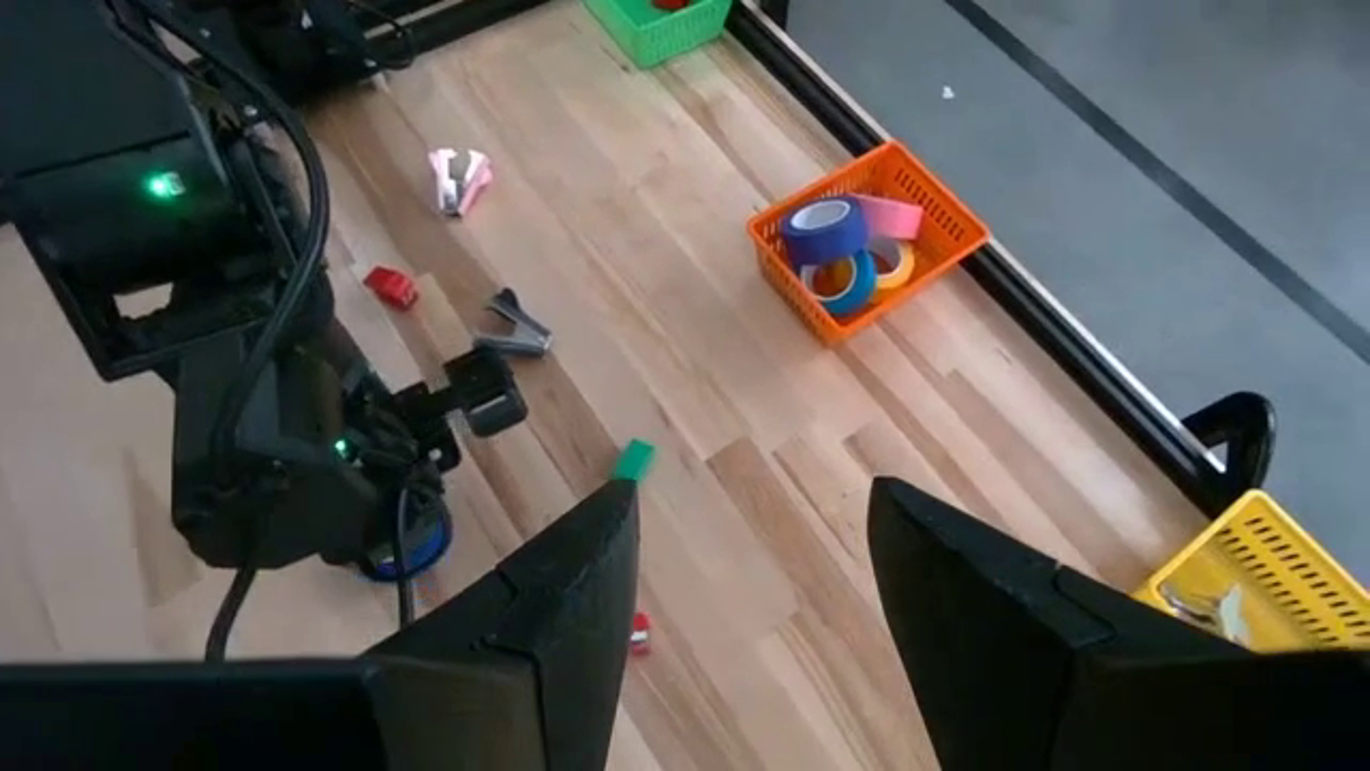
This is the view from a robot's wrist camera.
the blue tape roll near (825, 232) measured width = 5.7 centimeters
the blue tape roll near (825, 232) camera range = 48.6 centimeters
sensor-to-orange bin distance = 56.4 centimeters
